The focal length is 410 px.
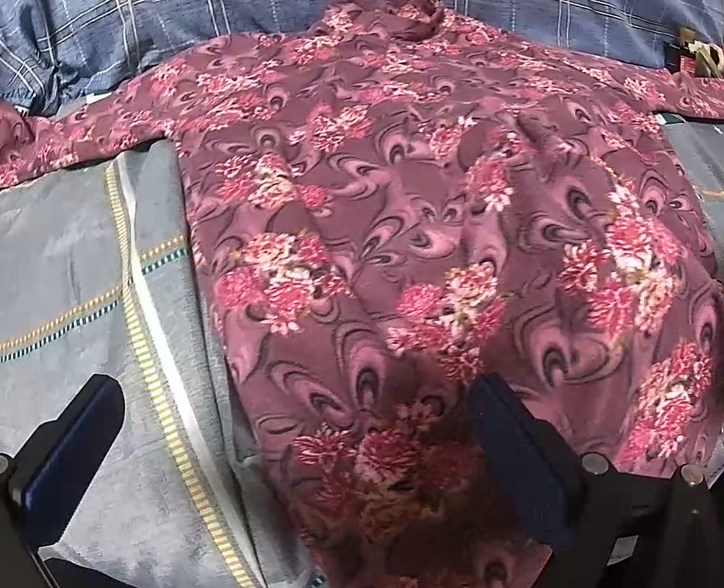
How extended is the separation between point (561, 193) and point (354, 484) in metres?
0.153

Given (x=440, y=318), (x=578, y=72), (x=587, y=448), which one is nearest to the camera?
(x=587, y=448)

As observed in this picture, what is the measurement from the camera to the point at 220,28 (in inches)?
15.15

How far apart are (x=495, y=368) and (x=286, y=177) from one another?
0.155m

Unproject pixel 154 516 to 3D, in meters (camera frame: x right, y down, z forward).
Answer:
(-0.092, 0.109, 0.154)

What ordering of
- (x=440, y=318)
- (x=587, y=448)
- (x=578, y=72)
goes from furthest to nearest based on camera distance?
(x=578, y=72) → (x=440, y=318) → (x=587, y=448)

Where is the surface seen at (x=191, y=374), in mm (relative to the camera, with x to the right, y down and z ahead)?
(-81, 40, 182)

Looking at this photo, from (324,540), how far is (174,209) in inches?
8.05

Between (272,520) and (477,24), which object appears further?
(477,24)

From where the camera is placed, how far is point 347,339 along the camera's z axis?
0.178 m

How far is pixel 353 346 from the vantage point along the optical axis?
6.98 inches

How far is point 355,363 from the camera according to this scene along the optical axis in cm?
17.5

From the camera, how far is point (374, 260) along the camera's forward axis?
21.3 cm

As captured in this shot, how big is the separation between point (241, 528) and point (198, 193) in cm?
19.0

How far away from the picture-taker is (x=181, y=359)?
0.608ft

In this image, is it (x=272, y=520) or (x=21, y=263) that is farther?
(x=21, y=263)

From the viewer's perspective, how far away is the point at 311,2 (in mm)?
383

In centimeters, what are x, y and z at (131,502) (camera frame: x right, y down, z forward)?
(-10.6, 10.5, 15.6)

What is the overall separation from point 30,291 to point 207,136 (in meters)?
0.174

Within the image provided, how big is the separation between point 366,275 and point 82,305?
17.2 cm

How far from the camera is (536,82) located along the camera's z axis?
0.315 meters

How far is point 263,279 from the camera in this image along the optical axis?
189 millimetres

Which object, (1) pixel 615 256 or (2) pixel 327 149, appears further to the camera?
(2) pixel 327 149
